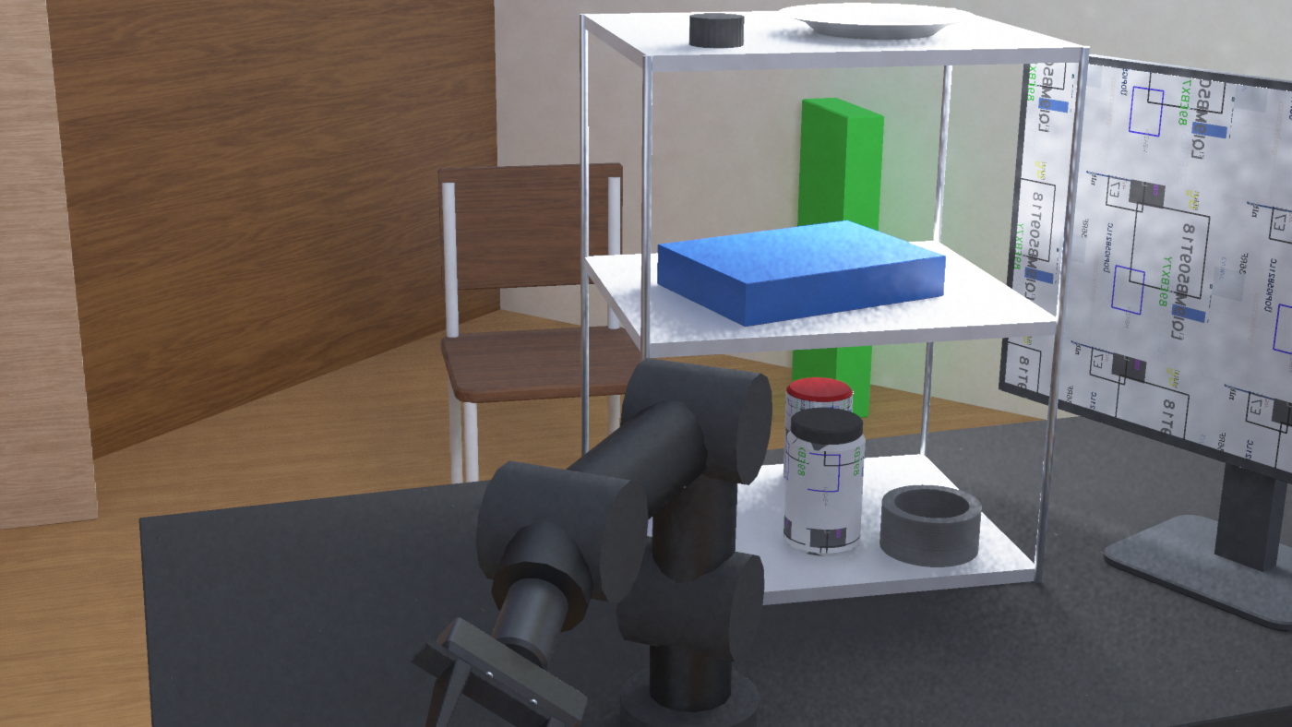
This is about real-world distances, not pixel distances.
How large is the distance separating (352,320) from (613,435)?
3941mm

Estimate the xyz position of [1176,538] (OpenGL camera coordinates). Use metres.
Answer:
(0.556, -0.183, -1.745)

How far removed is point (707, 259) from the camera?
1623 mm

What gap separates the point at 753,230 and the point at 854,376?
661 millimetres

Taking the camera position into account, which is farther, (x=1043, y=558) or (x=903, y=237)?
(x=903, y=237)

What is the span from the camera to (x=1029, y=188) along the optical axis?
5.861 feet

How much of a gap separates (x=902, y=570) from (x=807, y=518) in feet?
0.352

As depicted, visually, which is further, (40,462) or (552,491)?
(40,462)

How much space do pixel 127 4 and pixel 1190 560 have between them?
328.8 cm

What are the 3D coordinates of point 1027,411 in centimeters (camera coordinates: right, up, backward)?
(108.2, -13.5, -471.8)

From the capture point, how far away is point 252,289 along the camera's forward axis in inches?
185.41

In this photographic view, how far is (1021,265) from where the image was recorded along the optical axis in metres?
1.815

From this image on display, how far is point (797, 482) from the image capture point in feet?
5.475

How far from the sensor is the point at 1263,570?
166.8cm

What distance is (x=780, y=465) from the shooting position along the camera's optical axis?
192.2 cm

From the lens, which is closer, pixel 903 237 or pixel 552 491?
pixel 552 491

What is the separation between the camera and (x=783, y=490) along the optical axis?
185.0 centimetres
